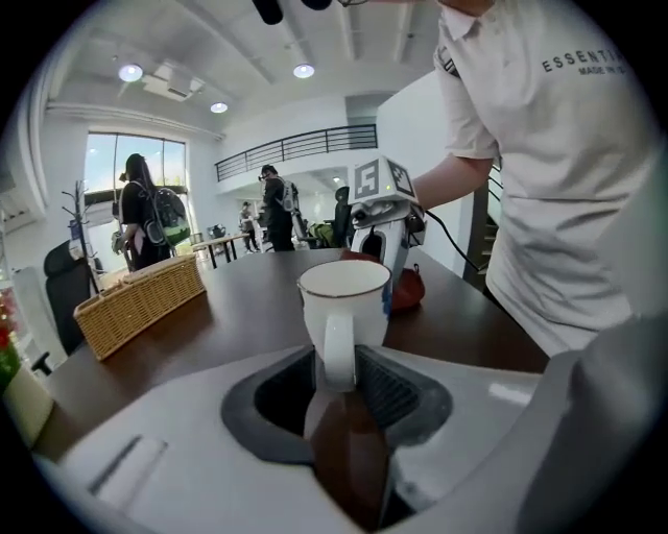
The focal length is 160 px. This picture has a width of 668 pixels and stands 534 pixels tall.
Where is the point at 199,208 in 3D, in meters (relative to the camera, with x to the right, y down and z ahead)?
(-4.715, -2.054, 4.291)

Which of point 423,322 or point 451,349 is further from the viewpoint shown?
point 423,322

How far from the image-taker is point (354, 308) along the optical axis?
113mm

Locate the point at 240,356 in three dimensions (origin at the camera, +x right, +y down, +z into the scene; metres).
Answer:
(-0.115, 0.109, 0.159)

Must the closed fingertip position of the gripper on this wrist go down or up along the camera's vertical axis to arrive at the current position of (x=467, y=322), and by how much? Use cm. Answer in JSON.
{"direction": "down", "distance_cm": 2.4}

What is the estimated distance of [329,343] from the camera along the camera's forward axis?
9.9 cm

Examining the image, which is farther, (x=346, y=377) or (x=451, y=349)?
(x=451, y=349)

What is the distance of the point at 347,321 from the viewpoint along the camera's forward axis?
4.25 inches

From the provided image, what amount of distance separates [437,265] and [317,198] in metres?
5.60

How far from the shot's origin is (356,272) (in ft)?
0.50

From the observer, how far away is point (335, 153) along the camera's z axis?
159.29 inches

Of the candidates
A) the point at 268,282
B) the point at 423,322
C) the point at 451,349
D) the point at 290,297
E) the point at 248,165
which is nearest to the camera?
the point at 451,349

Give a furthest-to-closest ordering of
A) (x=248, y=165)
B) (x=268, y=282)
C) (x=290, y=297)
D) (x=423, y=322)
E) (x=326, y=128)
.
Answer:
(x=248, y=165) → (x=326, y=128) → (x=268, y=282) → (x=290, y=297) → (x=423, y=322)

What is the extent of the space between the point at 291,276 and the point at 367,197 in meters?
0.28

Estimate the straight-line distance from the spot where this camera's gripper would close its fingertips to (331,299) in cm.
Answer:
3.1

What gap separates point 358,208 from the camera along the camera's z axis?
0.23 meters

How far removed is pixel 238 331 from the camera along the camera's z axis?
20.3 centimetres

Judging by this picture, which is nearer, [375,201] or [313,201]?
[375,201]

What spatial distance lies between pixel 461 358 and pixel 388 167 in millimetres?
244

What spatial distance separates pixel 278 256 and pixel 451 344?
64.6 centimetres

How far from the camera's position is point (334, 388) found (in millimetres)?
95

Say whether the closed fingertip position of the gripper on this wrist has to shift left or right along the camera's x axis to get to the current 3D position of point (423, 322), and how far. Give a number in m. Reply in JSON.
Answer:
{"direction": "right", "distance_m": 0.112}

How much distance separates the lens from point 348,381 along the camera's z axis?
0.307ft

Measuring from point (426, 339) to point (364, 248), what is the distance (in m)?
0.16

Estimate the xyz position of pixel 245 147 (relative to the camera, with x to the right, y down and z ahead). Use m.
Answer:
(-3.067, -4.104, 4.194)

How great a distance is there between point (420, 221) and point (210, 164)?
7253 millimetres

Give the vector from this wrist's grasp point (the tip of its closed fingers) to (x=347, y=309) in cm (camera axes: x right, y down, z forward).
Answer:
(0.1, -2.2, 0.3)
